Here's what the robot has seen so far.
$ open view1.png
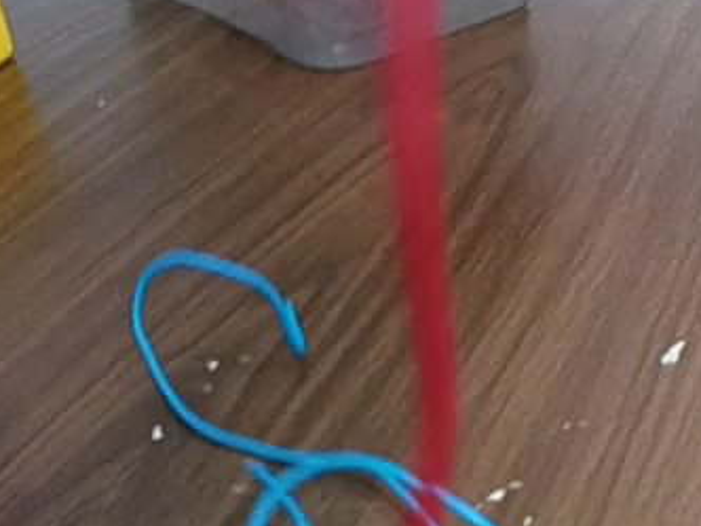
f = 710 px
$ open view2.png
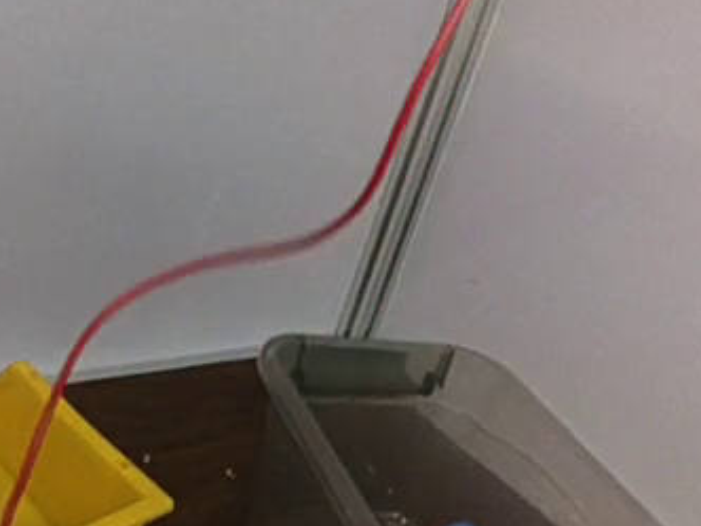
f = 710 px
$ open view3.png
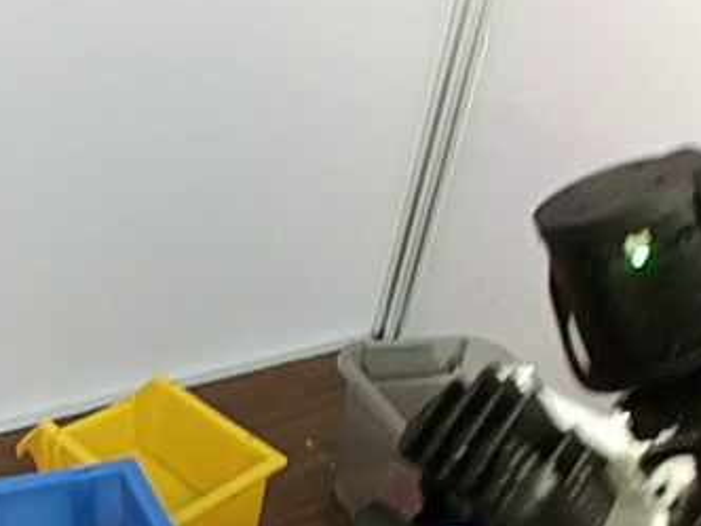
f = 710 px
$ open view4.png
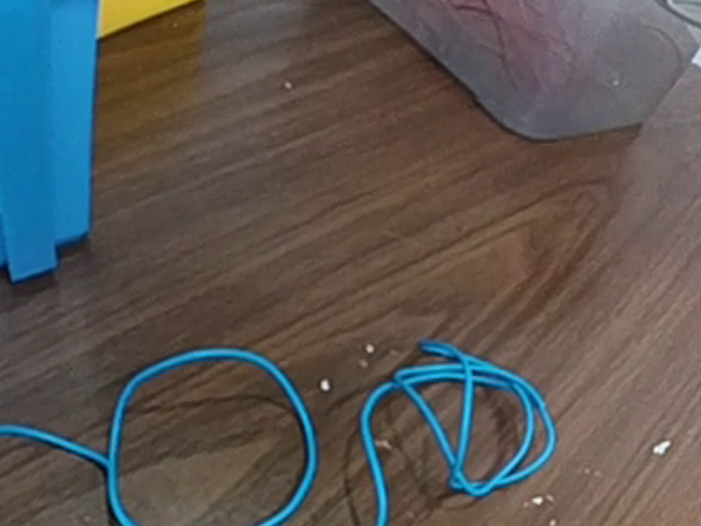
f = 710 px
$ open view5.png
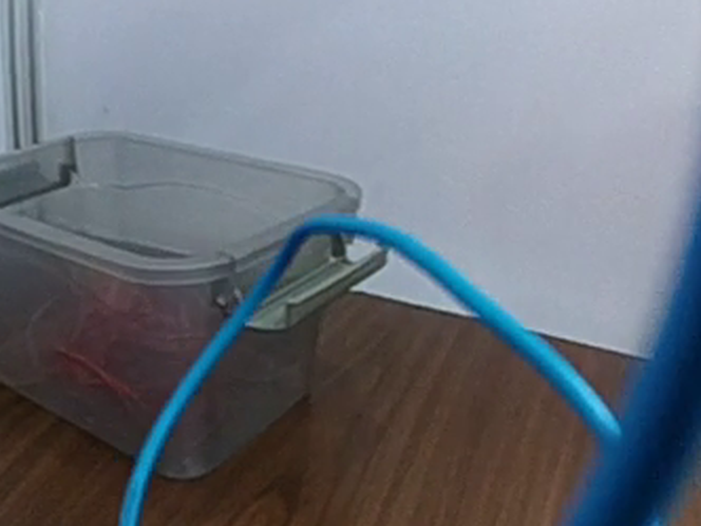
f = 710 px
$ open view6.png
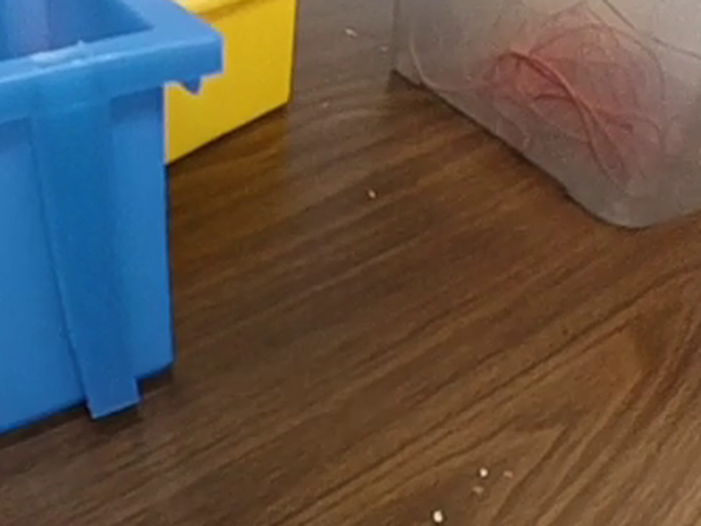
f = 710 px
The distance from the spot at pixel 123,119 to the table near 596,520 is 16.9 cm.
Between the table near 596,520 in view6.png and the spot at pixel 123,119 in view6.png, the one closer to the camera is the spot at pixel 123,119 in view6.png.
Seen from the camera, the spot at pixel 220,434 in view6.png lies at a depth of 20.3 cm.
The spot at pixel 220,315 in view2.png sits 63.0 cm from the camera.
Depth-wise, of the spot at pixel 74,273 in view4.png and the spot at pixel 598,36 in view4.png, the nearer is the spot at pixel 74,273 in view4.png.
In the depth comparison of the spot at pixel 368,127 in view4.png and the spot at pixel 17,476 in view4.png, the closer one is the spot at pixel 17,476 in view4.png.
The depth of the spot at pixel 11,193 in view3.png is 53.4 cm.
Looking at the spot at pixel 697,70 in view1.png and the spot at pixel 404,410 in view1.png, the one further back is the spot at pixel 697,70 in view1.png.
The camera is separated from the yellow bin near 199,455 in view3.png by 53.9 cm.
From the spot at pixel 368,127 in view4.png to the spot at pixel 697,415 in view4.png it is 18.5 cm.
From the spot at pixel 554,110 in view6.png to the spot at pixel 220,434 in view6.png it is 22.0 cm.
